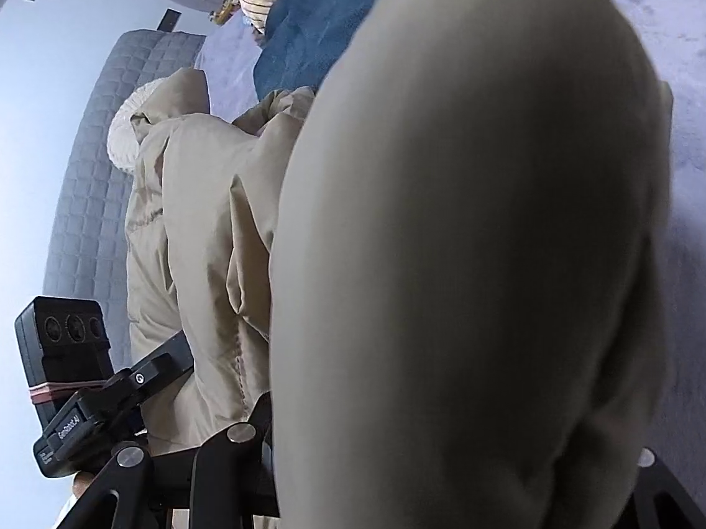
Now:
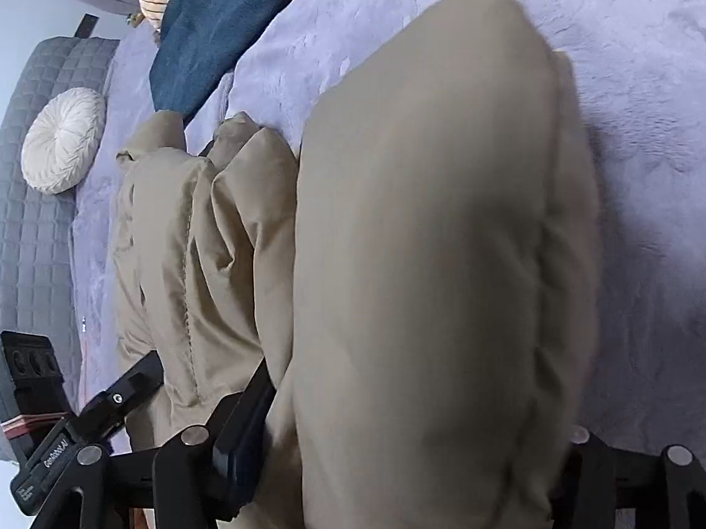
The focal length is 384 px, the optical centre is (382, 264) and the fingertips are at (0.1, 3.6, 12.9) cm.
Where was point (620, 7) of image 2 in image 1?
[664, 47]
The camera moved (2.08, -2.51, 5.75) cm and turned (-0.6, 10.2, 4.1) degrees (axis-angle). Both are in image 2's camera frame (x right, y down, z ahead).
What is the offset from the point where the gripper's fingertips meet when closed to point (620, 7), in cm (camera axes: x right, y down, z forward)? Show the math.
Match in image 1: (664, 47)
Lens distortion: too large to triangulate
Estimated depth: about 10.9 cm
Right of the camera: about 9.9 cm
Down from the camera: about -10.7 cm
Offset = (right, down, depth) - fingertips = (9.9, -10.7, 10.9) - (0.1, 3.6, 12.9) = (9.8, -14.3, -2.0) cm
Between the fingers? no
